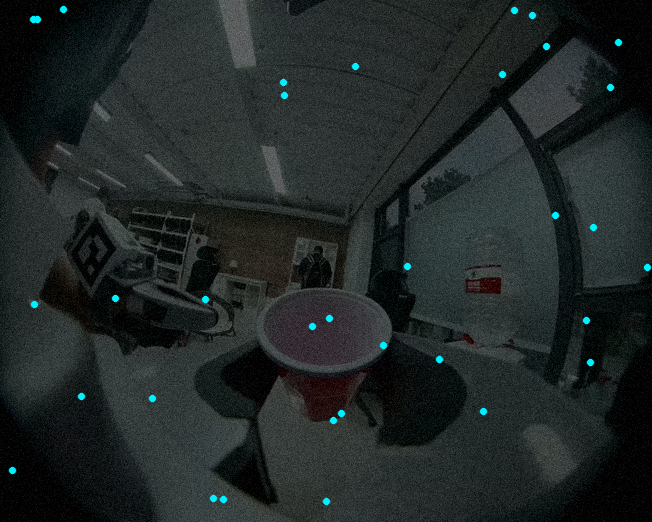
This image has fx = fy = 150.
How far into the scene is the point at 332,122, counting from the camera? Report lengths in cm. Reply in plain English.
Roughly 149 centimetres.

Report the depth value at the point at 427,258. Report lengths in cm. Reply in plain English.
The camera is 145 centimetres from the point at 427,258.

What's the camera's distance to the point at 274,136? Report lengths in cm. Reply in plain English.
The camera is 175 centimetres from the point at 274,136.

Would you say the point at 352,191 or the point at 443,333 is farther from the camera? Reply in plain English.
Farther: the point at 352,191

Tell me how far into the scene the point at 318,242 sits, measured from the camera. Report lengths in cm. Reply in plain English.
Maybe 353 centimetres.

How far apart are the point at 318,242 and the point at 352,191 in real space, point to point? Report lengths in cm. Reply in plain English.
It's about 135 centimetres.

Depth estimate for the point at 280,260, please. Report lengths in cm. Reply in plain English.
Depth: 353 centimetres.

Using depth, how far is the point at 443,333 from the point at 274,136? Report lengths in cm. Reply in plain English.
I'd say 304 centimetres.

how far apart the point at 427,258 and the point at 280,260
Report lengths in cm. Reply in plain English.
Around 297 centimetres.

